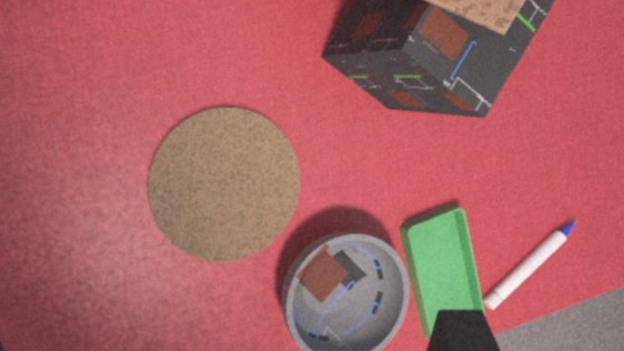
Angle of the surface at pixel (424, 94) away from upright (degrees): 0
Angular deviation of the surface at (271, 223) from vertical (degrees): 90
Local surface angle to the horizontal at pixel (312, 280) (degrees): 0
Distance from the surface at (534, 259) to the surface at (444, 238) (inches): 3
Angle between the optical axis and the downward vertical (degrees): 25
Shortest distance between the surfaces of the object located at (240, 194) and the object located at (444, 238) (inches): 3
